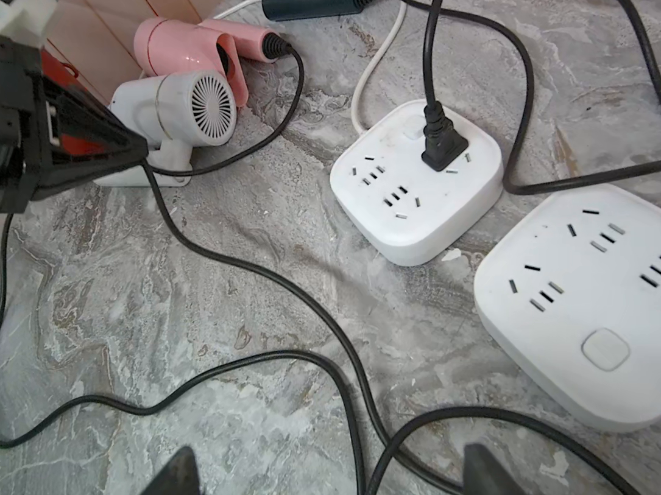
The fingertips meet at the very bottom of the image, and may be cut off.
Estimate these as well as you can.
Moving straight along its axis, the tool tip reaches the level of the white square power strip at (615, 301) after 10 cm.
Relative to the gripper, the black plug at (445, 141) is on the right.
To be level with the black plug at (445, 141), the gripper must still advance 19 cm.
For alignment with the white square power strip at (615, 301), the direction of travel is right.
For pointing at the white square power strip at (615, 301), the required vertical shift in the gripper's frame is down.
